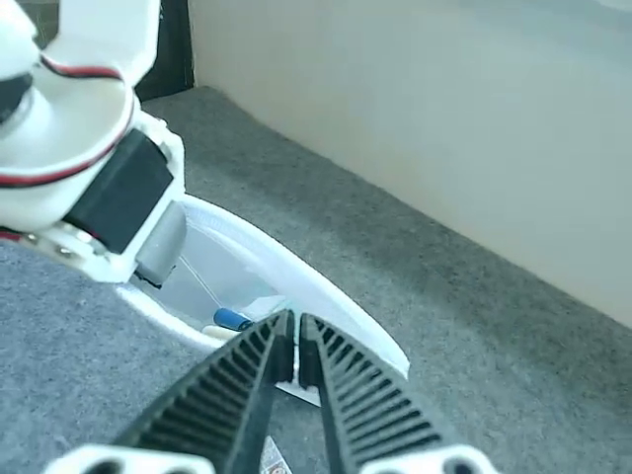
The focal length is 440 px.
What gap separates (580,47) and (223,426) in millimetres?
372

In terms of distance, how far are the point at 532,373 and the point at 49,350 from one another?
0.370m

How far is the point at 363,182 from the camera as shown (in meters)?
0.534

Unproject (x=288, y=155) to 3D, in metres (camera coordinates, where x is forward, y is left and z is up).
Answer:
(0.565, 0.050, 0.104)

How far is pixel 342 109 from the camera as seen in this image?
0.521 m

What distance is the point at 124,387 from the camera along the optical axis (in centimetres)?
31.4

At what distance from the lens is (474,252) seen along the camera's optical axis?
0.458 m

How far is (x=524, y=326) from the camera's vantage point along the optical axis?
1.283ft

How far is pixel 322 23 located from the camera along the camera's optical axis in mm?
488

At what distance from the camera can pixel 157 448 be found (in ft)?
0.248

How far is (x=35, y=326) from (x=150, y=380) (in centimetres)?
10.7

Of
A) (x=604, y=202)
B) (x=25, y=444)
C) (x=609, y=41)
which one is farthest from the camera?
(x=604, y=202)

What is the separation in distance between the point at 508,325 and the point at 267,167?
0.320 metres

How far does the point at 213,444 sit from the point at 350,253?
0.363 meters

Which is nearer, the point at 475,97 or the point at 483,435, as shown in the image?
the point at 483,435

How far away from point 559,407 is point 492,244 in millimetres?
173

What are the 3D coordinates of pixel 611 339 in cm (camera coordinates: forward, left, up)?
(38.8, -24.7, -8.8)

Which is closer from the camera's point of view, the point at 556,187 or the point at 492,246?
the point at 556,187

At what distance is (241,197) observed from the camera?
0.491 m

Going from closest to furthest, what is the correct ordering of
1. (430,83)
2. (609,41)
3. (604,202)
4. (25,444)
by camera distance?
(25,444)
(609,41)
(604,202)
(430,83)

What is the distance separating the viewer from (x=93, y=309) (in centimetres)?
36.1

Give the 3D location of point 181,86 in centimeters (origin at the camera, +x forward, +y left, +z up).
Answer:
(70.2, 23.1, 23.8)
